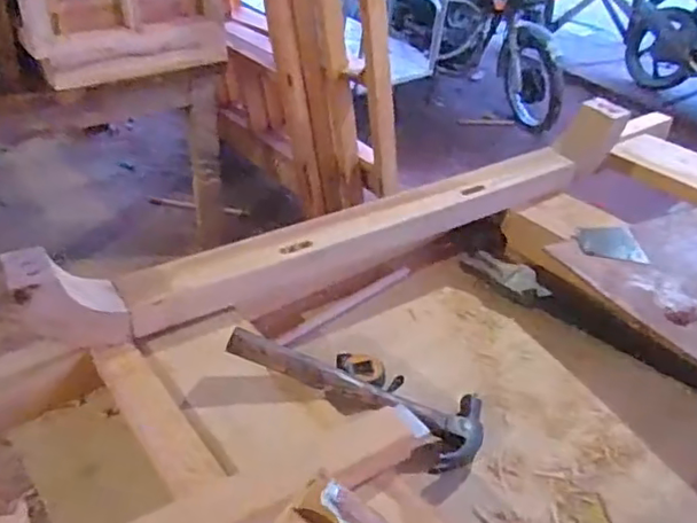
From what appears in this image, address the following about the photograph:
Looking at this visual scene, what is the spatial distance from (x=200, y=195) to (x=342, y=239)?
1.372 meters

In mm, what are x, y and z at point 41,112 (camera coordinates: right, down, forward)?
(-834, -404, 1785)

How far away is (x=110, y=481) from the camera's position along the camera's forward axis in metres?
0.784

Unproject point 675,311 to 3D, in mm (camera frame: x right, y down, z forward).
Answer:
(444, 68, 891)

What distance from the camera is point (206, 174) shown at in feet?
7.252

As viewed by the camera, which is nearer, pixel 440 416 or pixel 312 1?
pixel 440 416

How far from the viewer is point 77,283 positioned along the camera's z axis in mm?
770

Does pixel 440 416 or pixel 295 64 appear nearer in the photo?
pixel 440 416

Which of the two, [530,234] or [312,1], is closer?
[530,234]

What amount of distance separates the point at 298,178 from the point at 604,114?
53.73 inches

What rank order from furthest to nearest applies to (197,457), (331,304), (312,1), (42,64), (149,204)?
(149,204) → (312,1) → (42,64) → (331,304) → (197,457)

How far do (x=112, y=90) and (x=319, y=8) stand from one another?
0.673 m

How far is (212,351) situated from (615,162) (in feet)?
2.939

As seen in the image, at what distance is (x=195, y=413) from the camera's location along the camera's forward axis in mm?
749

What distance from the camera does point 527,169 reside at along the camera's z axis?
1.141 m

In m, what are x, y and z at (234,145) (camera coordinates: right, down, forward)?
(-0.399, -0.407, 2.294)

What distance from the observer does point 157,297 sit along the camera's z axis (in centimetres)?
82.7

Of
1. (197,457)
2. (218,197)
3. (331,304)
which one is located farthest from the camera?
(218,197)

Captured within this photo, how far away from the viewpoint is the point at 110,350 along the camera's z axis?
83.6cm

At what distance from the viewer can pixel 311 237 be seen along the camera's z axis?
97.1 centimetres

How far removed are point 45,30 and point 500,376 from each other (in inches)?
59.32

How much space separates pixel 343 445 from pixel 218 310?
0.946 ft

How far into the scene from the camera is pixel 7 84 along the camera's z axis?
1818 millimetres
